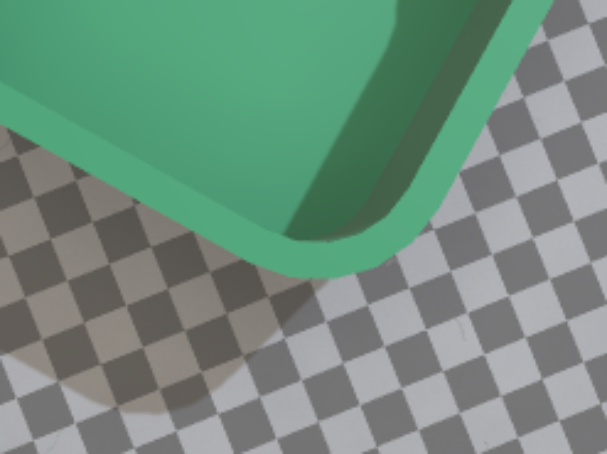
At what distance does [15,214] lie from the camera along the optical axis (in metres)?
0.281

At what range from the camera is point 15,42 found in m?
0.278

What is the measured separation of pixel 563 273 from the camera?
0.291 metres

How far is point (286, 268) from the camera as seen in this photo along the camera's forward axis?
0.713 ft

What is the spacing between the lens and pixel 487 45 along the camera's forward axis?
0.724 ft
